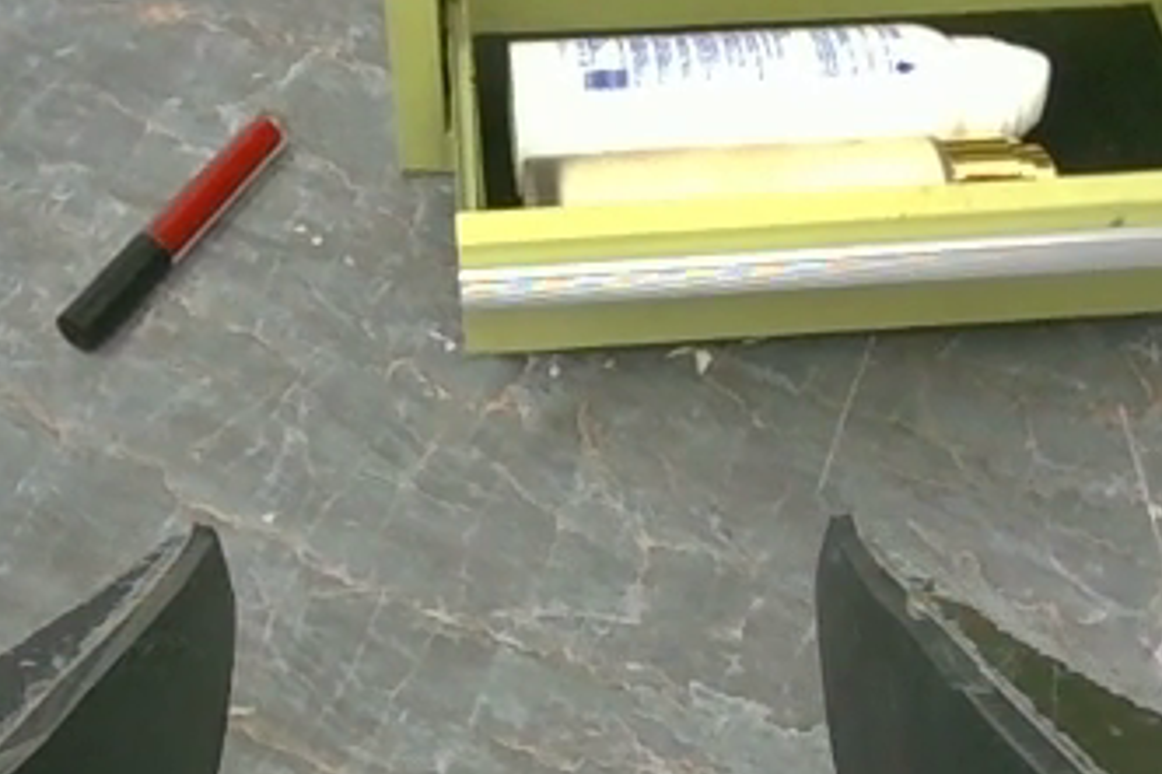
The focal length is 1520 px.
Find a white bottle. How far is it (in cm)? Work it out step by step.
Pixel: (635, 92)
Edge pixels: (513, 112), (1046, 64)
Apparent size = sqrt((1046 - 513)^2 + (112 - 64)^2) = 535 px
Actual size ≈ 15.5 cm
Distance from the camera = focal length * actual size / apparent size = 1520 * 15.5 / 535 = 44.0 cm
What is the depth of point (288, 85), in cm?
51.4
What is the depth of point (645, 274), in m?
0.372
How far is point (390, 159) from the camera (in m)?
0.489
